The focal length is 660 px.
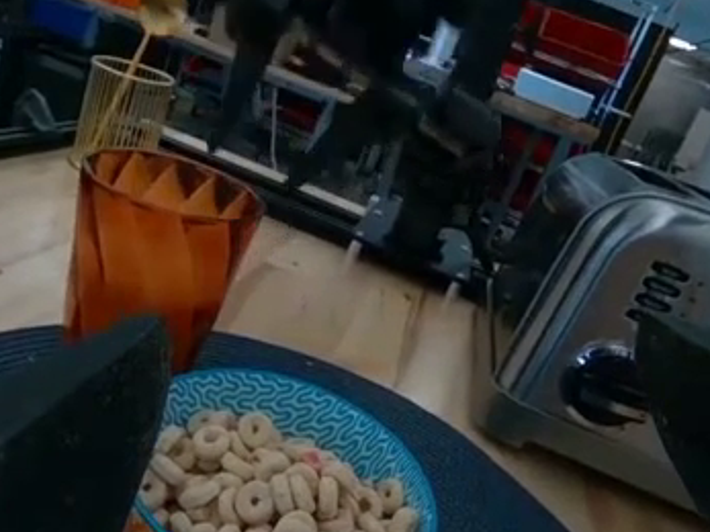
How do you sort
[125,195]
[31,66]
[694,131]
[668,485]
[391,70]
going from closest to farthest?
[125,195] < [391,70] < [668,485] < [31,66] < [694,131]

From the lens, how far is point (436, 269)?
66.4 cm

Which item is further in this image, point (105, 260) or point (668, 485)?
point (668, 485)

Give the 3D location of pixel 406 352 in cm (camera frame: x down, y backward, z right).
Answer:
(6.6, -51.1, 3.9)

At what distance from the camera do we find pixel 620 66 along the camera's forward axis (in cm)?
341.3

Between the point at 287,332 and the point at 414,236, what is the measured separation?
244 mm

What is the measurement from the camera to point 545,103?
2456 millimetres

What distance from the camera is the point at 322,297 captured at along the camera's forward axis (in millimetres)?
549

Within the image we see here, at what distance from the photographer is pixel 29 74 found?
2.715m

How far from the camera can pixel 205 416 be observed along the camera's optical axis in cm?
27.6

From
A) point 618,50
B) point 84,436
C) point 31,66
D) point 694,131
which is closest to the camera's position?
point 84,436

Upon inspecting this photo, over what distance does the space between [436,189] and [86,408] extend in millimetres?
606

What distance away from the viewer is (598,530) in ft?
1.260

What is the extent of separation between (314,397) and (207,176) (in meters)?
0.135

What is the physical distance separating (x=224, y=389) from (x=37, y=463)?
224 millimetres

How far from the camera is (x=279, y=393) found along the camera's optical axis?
300 mm

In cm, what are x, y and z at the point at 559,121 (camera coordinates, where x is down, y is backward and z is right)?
(-52.7, -238.9, 74.7)

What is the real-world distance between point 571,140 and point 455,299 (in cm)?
196.0

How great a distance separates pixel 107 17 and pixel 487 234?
8.615 feet

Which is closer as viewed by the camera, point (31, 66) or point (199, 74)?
point (31, 66)

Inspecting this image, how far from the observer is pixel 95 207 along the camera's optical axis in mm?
295

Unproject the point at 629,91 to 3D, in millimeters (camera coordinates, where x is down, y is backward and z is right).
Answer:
(-966, -3593, 1513)
